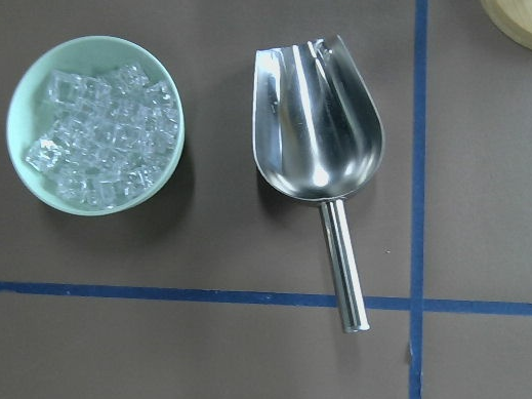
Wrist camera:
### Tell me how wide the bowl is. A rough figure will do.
5 inches

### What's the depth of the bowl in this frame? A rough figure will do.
15 inches

